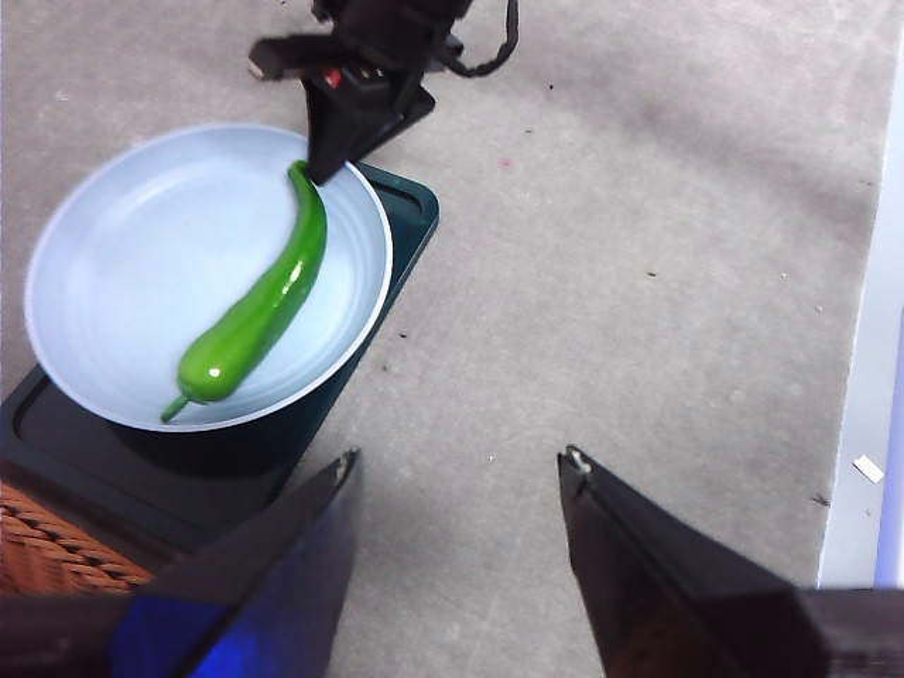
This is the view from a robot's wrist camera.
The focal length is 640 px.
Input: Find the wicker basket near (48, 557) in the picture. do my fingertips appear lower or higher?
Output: Higher.
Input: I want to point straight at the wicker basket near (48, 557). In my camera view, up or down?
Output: down
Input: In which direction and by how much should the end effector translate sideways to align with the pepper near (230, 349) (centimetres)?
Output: 12.0 to the left
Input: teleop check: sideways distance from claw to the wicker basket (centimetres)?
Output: 17.8 to the left
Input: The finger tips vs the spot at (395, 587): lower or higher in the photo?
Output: Higher.
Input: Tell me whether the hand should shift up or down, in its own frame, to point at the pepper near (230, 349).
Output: down
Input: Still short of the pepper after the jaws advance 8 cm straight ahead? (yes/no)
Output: Yes.
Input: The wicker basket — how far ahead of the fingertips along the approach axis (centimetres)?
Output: 11.1
